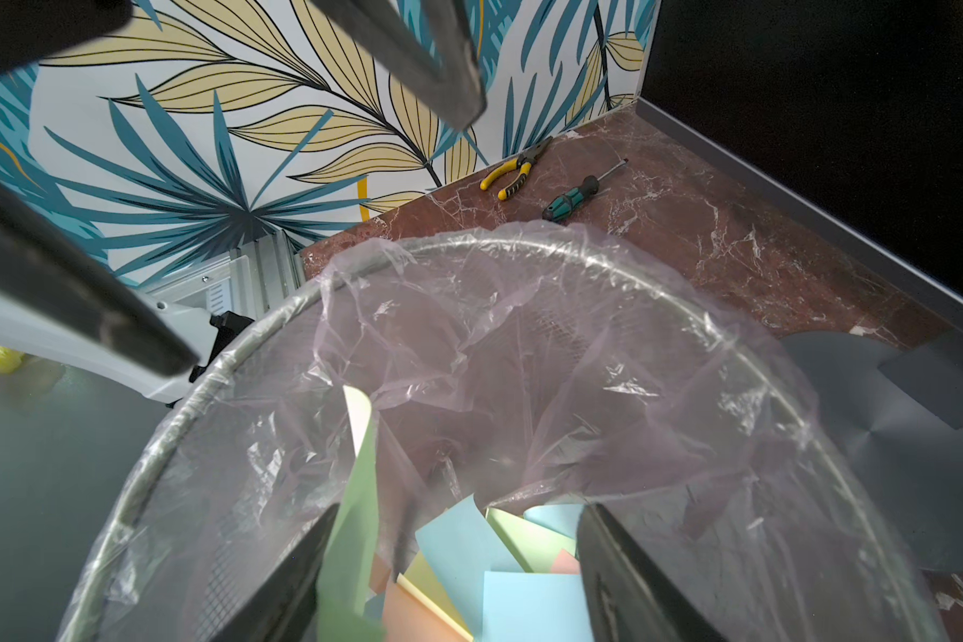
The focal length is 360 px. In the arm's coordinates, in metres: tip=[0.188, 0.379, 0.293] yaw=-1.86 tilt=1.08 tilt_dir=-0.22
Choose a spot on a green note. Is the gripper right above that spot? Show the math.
Green note: pixel (352, 527)
Spot straight below the gripper: (495, 562)
Error right in the image ≈ -0.026 m
Error up in the image ≈ -0.003 m
Image right, in the arm's axes = (cos(yaw), sin(yaw)) = (cos(-1.86), sin(-1.86)) = (-0.285, -0.958)
Image up, in the arm's axes = (-sin(yaw), cos(yaw)) = (0.958, -0.285)
Move = error right × image right + error up × image up = -0.026 × (-0.285, -0.958) + (-0.003) × (0.958, -0.285) = (0.005, 0.026) m
New position = tip + move = (0.188, 0.379) + (0.005, 0.026) = (0.193, 0.405) m
Length of the move = √(0.005² + 0.026²) = 0.026 m
Lined up (within 0.02 m)? 0.026 ≥ 0.02, so no
